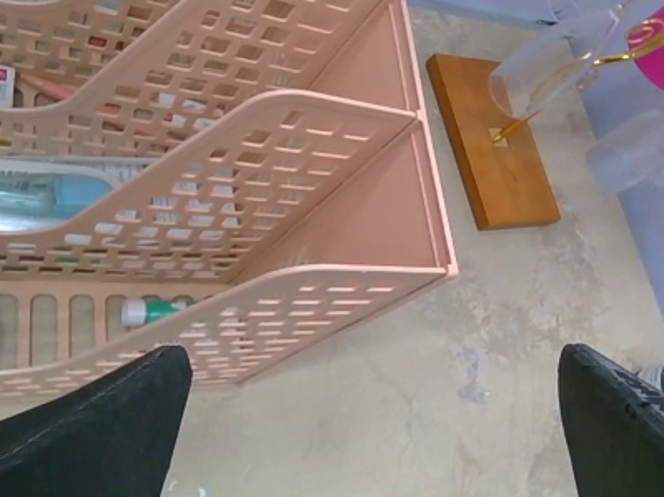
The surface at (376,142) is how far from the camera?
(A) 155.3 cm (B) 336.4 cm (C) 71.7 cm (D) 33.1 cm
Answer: D
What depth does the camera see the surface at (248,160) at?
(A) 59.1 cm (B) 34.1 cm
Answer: B
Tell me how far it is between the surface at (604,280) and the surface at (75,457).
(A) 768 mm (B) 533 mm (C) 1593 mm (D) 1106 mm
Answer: A
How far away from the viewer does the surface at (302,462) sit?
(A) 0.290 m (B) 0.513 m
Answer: B
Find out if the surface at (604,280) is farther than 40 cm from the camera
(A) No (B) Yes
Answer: B
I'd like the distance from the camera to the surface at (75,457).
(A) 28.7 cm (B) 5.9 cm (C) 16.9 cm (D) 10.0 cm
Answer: D
